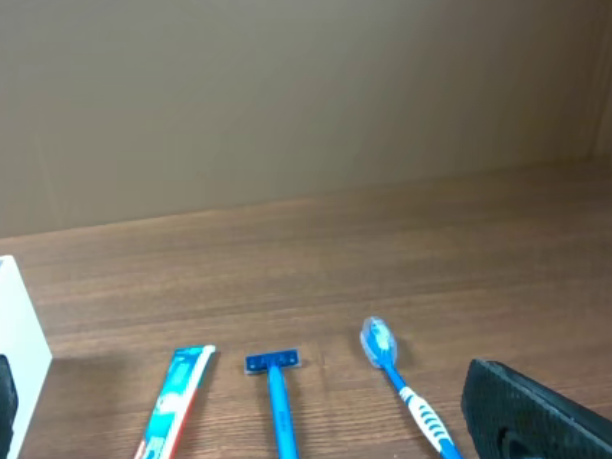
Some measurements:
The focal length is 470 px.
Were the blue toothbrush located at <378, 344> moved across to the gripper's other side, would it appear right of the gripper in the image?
no
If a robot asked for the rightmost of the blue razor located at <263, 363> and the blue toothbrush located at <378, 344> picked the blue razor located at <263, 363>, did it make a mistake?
yes
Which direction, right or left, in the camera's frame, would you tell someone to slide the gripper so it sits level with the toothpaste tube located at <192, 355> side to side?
left
